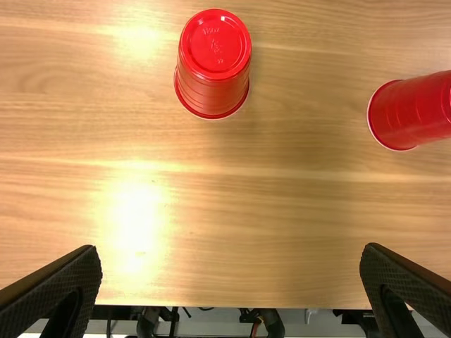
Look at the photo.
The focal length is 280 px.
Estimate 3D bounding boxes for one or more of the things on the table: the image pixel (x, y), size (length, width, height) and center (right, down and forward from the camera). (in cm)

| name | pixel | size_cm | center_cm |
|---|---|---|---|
| red plastic cup | [211, 77] | [7.7, 7.6, 11.2] | [-1.0, -9.7, 29.2] |

